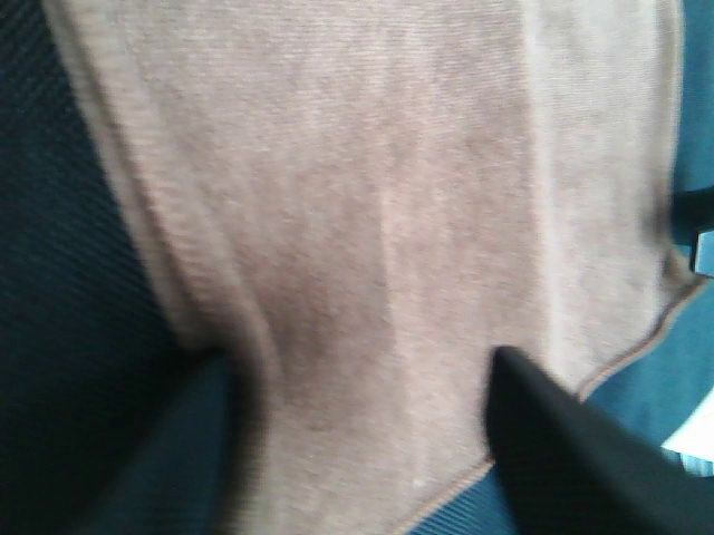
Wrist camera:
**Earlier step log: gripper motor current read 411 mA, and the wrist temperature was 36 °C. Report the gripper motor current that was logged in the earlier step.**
The gripper motor current was logged as 411 mA.

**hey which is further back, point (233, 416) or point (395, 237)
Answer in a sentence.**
Point (395, 237) is the farther one.

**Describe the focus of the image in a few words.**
Soft, with blurry dark foreground shapes

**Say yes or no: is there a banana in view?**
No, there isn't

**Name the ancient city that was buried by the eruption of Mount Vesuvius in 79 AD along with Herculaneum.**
Pompeii was buried along with Herculaneum by the eruption of Mount Vesuvius.

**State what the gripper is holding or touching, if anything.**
Possibly touching the cloth; unclear

